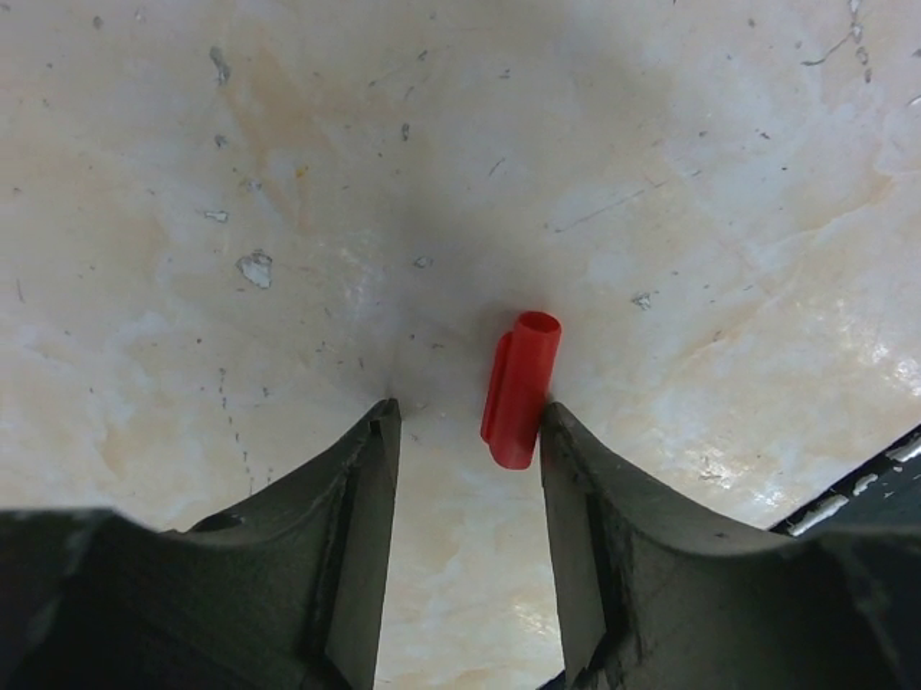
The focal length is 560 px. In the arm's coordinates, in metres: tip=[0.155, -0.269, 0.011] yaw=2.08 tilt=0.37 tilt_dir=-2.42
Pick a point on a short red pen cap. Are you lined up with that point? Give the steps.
Short red pen cap: pixel (521, 388)
Where the gripper would land: (472, 414)
Error right in the picture ≈ 0.013 m
Error up in the picture ≈ 0.013 m
Picture right, in the arm's axes = (cos(yaw), sin(yaw)) = (cos(2.08), sin(2.08)) = (-0.487, 0.873)
Picture up, in the arm's axes = (-sin(yaw), cos(yaw)) = (-0.873, -0.487)
Move = error right · picture right + error up · picture up = 0.013 · (-0.487, 0.873) + 0.013 · (-0.873, -0.487) = (-0.018, 0.005) m
New position = tip + move = (0.155, -0.269) + (-0.018, 0.005) = (0.137, -0.264) m
Length of the move = √((-0.018)² + 0.005²) = 0.019 m
Lined up (within 0.02 m)? 0.019 < 0.02, so yes
